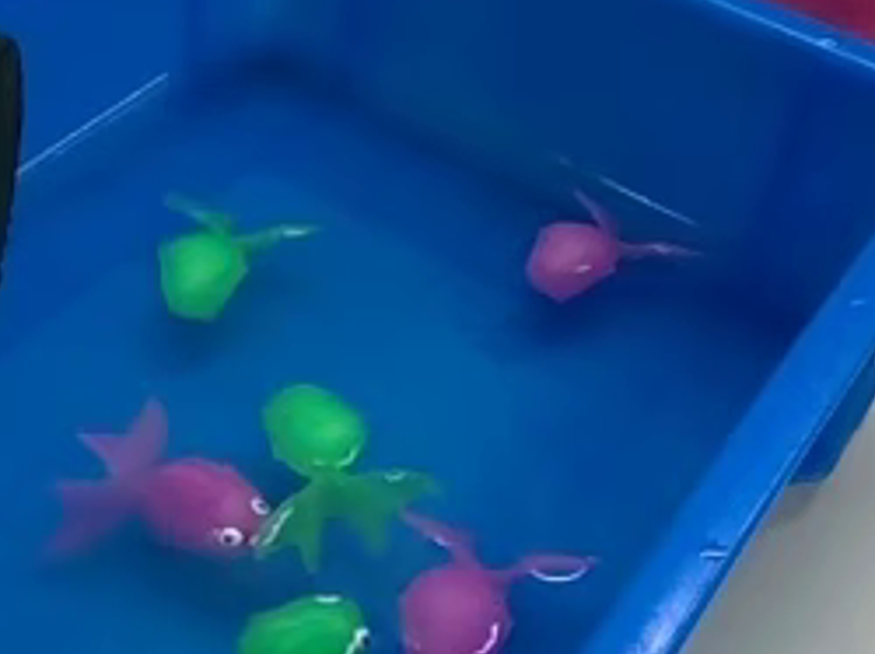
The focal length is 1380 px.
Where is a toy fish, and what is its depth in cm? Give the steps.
Position in the image: (316, 438)
Endpoints: (261, 546), (367, 430)
Span in pixels = sqrt((367 - 261)^2 + (546 - 430)^2) = 157 px
Real span: about 3.0 cm
Distance from the camera = focal length * real span / span in pixels = 1380 * 3.0 / 157 = 26.4 cm
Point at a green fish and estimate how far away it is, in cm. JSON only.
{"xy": [302, 648], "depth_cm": 22.1}
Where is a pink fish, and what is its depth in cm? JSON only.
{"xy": [194, 501], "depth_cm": 24.7}
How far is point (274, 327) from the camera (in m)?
0.299
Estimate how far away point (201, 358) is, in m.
0.289
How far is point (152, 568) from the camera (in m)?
0.244
